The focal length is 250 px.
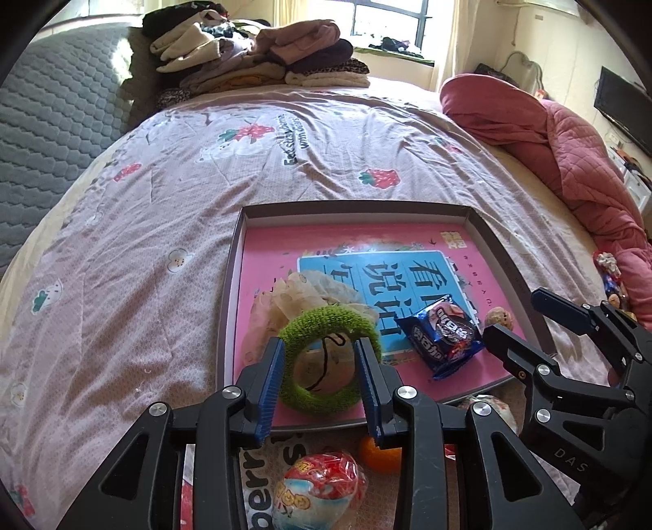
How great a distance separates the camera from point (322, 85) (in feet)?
2.731

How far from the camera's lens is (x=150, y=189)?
0.325 meters

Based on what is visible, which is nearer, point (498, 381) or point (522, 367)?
point (522, 367)

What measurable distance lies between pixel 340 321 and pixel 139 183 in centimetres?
43.2

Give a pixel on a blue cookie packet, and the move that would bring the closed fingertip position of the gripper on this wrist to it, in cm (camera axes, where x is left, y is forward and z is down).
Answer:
[442,334], offset (-9.3, 4.5, 0.8)

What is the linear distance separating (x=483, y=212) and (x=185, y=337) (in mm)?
436

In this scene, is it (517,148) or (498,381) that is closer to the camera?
(498,381)

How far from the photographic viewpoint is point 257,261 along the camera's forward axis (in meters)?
0.252

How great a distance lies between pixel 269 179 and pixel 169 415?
0.341 metres

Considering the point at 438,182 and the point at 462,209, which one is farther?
the point at 438,182

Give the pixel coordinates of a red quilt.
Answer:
(550, 135)

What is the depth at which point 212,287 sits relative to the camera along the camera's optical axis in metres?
0.230

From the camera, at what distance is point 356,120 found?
510 millimetres

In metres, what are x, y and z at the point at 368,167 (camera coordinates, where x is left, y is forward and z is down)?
(-0.078, 0.386, -0.187)

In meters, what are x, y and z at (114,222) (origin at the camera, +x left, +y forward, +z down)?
(0.313, 0.276, -0.086)

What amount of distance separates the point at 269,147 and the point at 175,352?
14.64 inches

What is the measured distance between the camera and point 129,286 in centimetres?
21.6

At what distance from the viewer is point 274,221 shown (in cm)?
28.1

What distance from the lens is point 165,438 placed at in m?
0.053

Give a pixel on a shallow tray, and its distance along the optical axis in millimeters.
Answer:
[355,210], 287 millimeters

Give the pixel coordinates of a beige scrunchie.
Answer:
(310,294)

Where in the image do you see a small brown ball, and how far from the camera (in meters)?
(499, 317), 0.187 meters

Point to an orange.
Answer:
(379,453)
